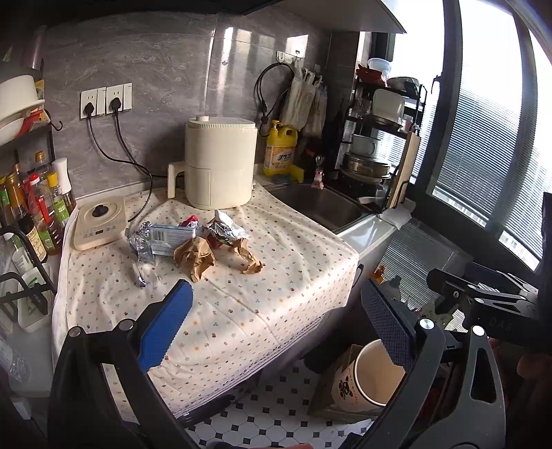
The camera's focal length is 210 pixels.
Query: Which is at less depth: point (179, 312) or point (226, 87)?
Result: Point (179, 312)
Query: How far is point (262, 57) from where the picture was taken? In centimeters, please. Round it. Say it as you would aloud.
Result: Sixty-five centimetres
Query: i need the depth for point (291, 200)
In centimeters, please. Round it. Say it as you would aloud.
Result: Ninety-one centimetres
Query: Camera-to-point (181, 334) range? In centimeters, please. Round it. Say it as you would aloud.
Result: Twenty-eight centimetres
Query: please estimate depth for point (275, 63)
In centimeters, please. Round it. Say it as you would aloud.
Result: Sixty-nine centimetres
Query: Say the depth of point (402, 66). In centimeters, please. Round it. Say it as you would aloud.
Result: Sixty-seven centimetres
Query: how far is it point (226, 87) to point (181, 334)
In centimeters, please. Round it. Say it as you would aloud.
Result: Seventy-six centimetres
